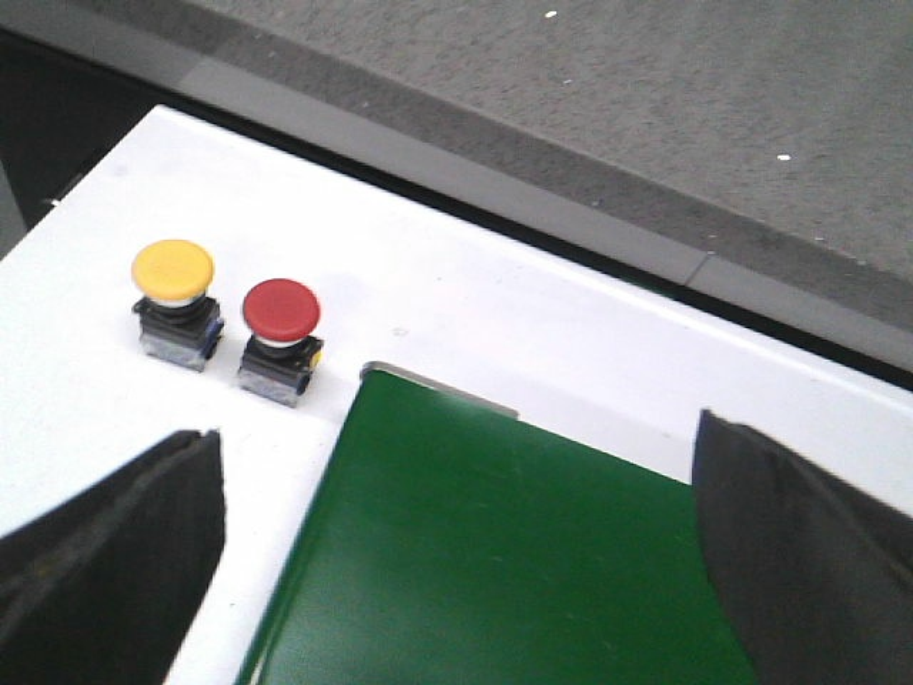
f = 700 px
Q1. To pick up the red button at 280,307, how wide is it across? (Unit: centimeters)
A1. 4

